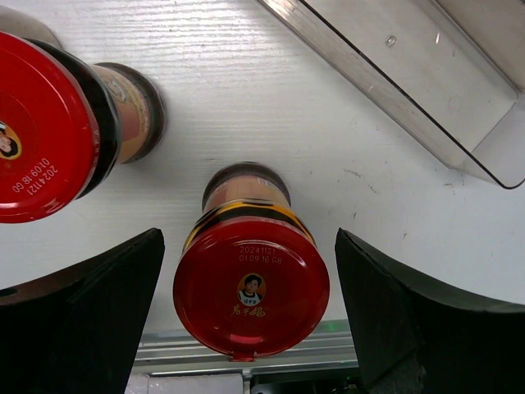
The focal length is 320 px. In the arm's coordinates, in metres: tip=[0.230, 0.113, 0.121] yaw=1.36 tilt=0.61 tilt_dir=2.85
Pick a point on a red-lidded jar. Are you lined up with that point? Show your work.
Red-lidded jar: pixel (250, 300)
Where the gripper would land, going straight down: (249, 237)
Gap right in the image: about 0.001 m
Gap up in the image: about -0.009 m
Image right, in the arm's axes = (cos(yaw), sin(yaw)) = (cos(1.36), sin(1.36)) = (0.209, 0.978)
Image up, in the arm's axes = (-sin(yaw), cos(yaw)) = (-0.978, 0.209)
Move = gap right * image right + gap up * image up = 0.001 * (0.209, 0.978) + (-0.009) * (-0.978, 0.209) = (0.009, -0.001) m
New position = tip + move = (0.230, 0.113) + (0.009, -0.001) = (0.239, 0.112) m
Distance to move = sqrt(0.009^2 + (-0.001)^2) = 0.009 m
Lined up (within 0.02 m)? 0.009 < 0.02, so yes
